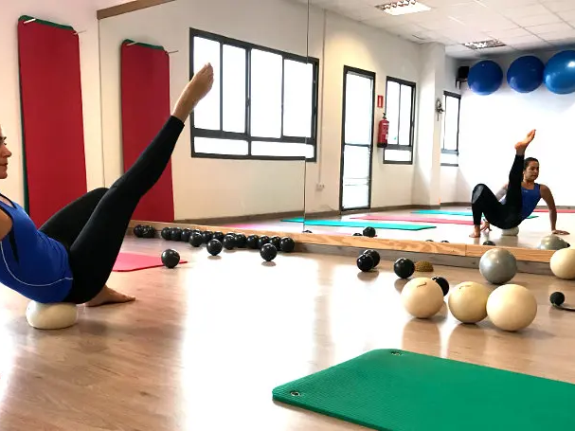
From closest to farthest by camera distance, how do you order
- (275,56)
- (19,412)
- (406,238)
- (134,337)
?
(19,412)
(134,337)
(406,238)
(275,56)

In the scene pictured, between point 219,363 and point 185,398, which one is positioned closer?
point 185,398

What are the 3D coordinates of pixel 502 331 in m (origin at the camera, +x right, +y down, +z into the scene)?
(0.82, 0.44, 2.21)

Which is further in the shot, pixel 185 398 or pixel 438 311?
pixel 438 311

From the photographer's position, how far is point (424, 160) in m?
4.65

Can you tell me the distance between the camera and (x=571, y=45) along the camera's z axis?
3765 millimetres

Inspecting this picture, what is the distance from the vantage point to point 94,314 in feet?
7.81

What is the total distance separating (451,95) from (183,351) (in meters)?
2.97

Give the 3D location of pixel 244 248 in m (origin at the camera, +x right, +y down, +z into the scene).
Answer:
(-0.36, 0.28, 4.70)

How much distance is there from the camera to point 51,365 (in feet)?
5.64

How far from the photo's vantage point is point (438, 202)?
482cm

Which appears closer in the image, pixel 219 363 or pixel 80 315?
pixel 219 363

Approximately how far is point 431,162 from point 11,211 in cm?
342

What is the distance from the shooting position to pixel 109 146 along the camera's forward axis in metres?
5.99

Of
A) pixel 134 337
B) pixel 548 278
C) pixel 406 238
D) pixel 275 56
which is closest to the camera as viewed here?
pixel 134 337

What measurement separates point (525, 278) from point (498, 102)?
1359 millimetres

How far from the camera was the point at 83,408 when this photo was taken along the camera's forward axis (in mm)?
1377

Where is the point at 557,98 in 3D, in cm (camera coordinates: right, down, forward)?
(185, -80, 397)

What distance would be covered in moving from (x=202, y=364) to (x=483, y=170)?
2.96 m

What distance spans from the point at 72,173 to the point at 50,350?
4.08m

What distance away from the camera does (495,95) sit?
13.3ft

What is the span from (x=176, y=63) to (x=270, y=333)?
14.9 feet

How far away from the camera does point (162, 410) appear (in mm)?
1374
